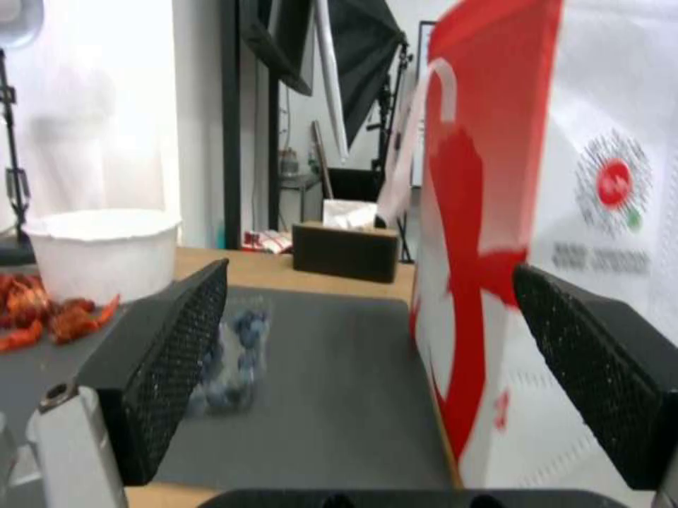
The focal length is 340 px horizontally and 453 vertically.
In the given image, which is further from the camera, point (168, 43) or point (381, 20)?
point (381, 20)

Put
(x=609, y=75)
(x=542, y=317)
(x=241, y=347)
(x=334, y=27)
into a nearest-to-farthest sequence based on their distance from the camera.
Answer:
(x=542, y=317), (x=609, y=75), (x=241, y=347), (x=334, y=27)

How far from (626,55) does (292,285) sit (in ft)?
1.867

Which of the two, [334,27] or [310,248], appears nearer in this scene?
[310,248]

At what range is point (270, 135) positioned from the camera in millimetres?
1423

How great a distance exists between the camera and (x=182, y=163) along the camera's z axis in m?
0.872

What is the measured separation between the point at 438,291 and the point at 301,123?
99.82 inches

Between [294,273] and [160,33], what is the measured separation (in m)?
0.531

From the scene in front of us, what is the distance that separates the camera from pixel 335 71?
1.244 meters

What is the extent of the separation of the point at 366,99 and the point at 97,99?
2.930 ft

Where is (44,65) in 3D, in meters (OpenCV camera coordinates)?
(-0.717, -0.350, 0.822)

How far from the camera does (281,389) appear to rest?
37.9 centimetres

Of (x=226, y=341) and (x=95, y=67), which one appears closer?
(x=226, y=341)

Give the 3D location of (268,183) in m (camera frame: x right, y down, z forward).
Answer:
(-0.313, -0.240, 1.491)

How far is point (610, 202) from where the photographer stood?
0.177 m

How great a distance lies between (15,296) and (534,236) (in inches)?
26.82

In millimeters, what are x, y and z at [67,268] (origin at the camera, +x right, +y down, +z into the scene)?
(-399, 12, 496)

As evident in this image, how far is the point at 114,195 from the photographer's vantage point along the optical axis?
2.758ft

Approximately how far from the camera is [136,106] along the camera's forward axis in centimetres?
82.7

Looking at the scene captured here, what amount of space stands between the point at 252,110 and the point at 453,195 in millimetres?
1078

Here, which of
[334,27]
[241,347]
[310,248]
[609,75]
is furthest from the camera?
[334,27]

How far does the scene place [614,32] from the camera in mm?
162

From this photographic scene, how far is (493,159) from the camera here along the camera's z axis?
0.678ft
